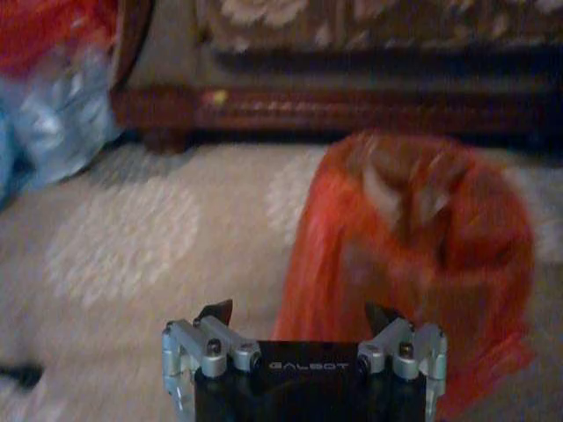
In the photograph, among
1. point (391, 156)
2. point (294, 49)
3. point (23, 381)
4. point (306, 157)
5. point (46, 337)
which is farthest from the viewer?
point (306, 157)

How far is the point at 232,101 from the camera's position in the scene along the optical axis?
31.25 inches

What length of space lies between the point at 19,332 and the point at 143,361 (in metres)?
0.232

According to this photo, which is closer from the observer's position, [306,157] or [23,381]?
[23,381]

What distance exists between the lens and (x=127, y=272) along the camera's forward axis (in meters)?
0.592

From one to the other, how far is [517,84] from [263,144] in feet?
2.425

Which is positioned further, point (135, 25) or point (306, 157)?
point (306, 157)

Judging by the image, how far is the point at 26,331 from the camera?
0.499m

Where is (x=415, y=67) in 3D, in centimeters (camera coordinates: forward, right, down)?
(76.6, 34.8, -29.6)

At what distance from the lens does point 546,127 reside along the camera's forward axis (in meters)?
0.845

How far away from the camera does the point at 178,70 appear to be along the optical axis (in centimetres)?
75.6

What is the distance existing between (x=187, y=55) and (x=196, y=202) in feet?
0.940

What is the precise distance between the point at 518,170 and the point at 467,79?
0.913ft

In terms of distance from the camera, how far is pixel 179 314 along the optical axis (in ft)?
1.751

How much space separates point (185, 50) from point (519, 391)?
0.868m

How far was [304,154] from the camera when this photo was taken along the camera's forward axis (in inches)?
35.95

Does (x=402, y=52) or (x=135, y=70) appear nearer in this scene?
(x=402, y=52)

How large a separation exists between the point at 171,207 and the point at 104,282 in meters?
0.206

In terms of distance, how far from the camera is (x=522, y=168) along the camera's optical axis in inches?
34.09

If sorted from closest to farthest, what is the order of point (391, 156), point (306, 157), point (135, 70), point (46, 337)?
point (391, 156), point (46, 337), point (135, 70), point (306, 157)

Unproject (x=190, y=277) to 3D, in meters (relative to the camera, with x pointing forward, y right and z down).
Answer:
(0.587, -0.196, 0.097)

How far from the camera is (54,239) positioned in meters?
0.647

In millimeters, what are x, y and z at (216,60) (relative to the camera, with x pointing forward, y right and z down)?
(753, -182, -305)
